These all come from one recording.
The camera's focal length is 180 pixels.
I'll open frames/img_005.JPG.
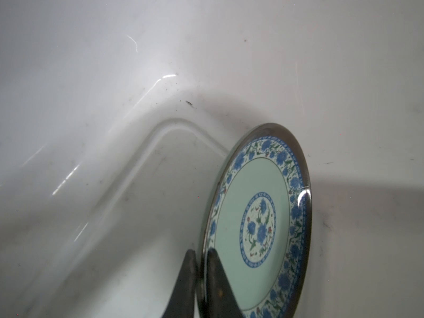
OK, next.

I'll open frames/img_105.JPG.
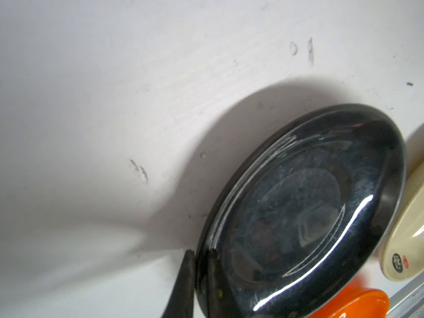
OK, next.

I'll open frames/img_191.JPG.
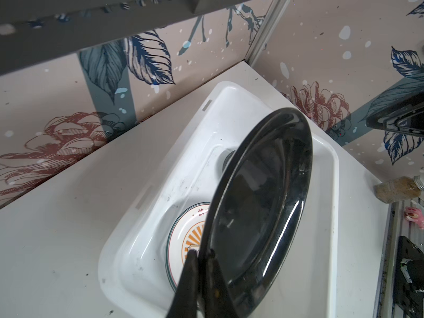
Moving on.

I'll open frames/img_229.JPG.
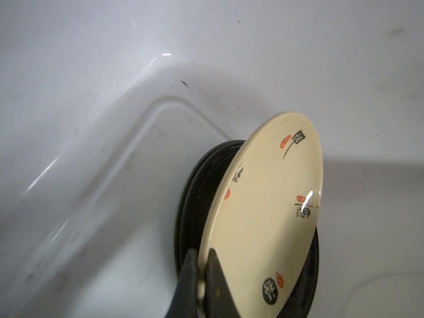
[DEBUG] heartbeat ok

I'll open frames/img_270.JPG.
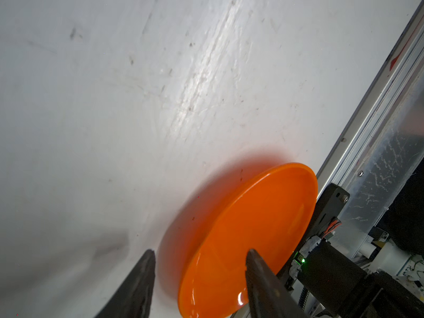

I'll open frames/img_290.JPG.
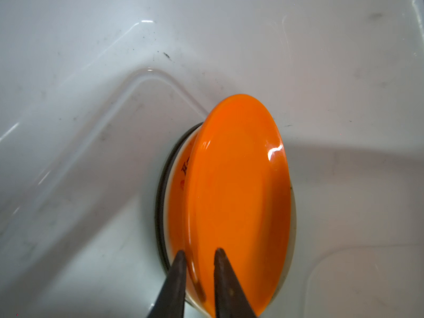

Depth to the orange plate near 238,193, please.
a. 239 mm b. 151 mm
b
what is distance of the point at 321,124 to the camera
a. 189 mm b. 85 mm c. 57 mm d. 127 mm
a
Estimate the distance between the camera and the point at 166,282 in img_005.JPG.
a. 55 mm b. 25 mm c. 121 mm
c
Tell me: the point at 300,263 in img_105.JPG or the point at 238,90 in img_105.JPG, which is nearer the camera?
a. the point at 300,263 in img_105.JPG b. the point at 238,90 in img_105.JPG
b
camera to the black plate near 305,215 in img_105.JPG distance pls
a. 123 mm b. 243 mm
a
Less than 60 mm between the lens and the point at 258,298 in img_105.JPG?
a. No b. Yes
a
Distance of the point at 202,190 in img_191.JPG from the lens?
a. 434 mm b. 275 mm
a
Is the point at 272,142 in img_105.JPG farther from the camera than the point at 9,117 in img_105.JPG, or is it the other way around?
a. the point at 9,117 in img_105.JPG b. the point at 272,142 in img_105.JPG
b
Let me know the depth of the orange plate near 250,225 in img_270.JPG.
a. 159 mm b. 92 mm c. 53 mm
a
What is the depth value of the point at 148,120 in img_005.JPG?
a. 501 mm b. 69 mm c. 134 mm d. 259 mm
c
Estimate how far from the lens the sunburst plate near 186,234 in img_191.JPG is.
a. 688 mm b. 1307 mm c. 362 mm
c
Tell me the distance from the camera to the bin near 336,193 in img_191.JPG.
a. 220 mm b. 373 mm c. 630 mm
b
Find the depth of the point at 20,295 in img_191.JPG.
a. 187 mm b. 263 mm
b
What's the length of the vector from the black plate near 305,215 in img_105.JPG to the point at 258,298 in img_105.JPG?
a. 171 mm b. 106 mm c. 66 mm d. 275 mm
c
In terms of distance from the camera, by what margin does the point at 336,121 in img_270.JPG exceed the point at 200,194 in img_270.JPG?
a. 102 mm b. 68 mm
b
